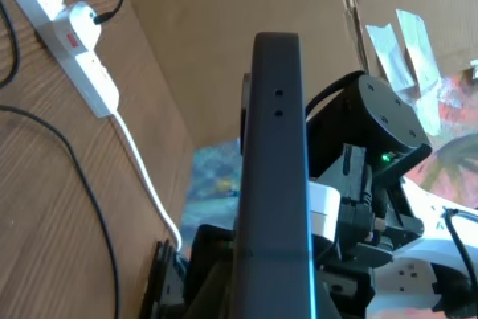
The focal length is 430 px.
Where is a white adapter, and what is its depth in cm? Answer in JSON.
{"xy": [66, 28], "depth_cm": 50.0}
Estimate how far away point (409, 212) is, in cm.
33.8
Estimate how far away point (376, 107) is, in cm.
25.4
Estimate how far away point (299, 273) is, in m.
0.064
